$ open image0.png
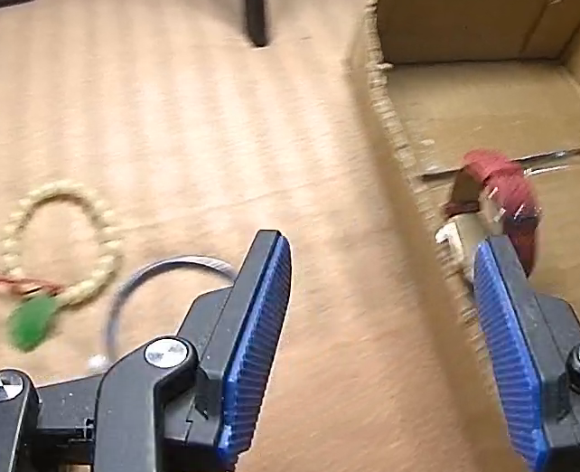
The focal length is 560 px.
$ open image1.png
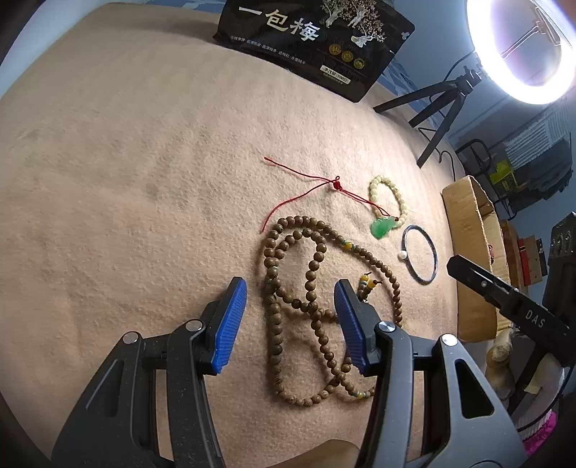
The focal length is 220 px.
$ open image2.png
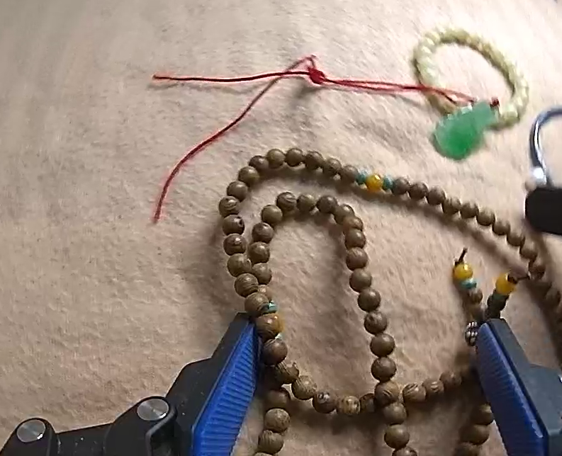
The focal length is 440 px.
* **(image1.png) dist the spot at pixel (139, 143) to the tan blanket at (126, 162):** 0.018 m
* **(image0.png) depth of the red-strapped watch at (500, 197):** 0.215 m
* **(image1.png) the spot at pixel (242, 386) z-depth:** 0.105 m
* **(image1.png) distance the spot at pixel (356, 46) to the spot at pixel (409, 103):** 0.388 m
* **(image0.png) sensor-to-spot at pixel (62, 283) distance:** 0.241 m
